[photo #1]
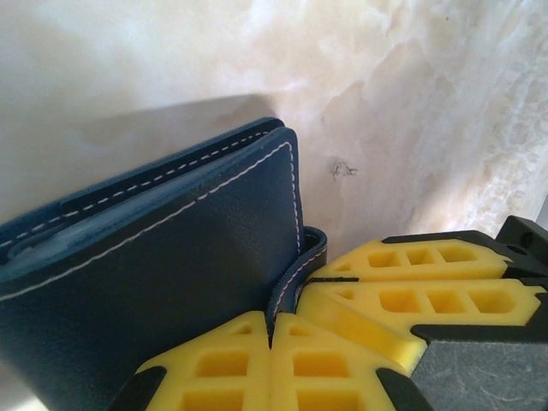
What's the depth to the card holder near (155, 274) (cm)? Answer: 6.7cm
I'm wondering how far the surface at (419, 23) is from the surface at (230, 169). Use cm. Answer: 9.9cm
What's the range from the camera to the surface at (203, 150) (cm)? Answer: 7.9cm
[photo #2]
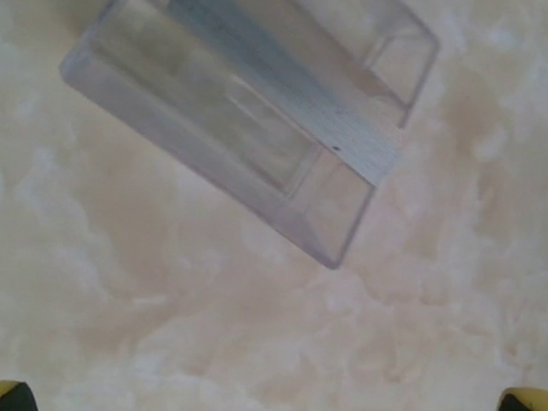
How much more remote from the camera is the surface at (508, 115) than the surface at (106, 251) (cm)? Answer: 8.5cm
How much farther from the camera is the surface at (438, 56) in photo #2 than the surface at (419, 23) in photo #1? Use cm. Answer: 13.7cm
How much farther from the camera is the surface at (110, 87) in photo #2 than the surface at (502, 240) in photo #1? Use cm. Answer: 5.6cm
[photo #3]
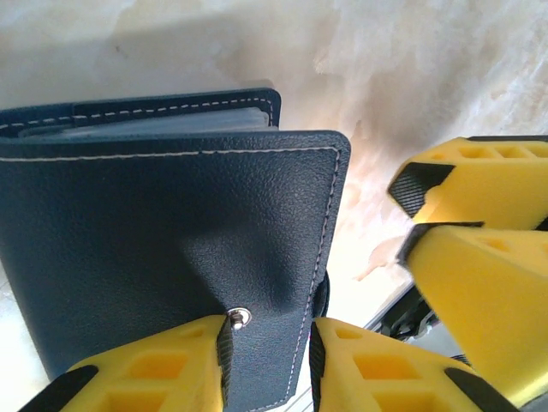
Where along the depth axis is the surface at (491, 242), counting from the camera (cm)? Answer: 7.8cm
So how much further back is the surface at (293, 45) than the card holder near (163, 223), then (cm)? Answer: 3.0cm
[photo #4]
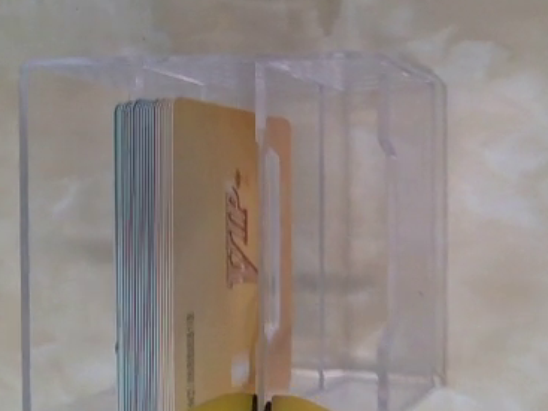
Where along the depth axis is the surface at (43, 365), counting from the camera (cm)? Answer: 23.2cm
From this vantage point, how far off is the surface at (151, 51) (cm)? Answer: 22.1cm
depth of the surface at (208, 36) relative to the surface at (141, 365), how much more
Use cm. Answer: 6.8cm
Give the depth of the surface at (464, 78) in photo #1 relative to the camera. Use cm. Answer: 16.0cm
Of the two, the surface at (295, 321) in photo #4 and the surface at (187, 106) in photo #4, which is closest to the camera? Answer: the surface at (187, 106) in photo #4
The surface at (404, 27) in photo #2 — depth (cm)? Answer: 24.8cm
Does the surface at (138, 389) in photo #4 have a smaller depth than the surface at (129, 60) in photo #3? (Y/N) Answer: N
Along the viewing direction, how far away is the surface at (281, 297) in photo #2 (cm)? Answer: 23.3cm
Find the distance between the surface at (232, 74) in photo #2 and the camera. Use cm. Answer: 21.3cm
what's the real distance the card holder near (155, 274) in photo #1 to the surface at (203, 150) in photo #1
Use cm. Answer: 3.0cm
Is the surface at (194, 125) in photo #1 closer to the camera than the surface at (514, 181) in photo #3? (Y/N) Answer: Y
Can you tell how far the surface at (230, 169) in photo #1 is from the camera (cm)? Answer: 7.3cm
